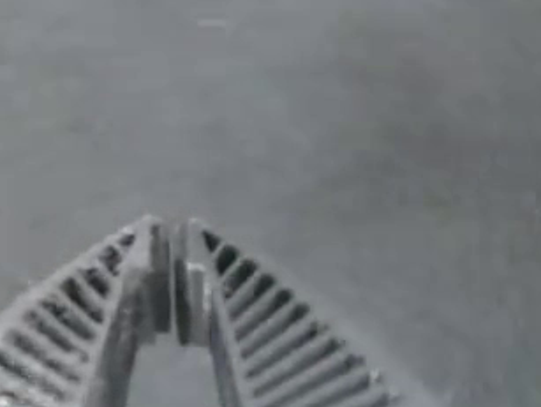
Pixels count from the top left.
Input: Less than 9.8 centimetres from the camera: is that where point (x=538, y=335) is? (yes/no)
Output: no
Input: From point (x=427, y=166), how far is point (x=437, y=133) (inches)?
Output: The distance is about 0.3 inches.
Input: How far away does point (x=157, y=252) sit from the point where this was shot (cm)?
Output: That's 12.7 centimetres.
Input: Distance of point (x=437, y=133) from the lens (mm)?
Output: The camera is 193 millimetres from point (x=437, y=133).
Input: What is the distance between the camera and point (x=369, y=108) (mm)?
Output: I'd estimate 194 millimetres.
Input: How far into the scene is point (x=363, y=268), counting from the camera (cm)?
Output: About 19.0 centimetres from the camera.
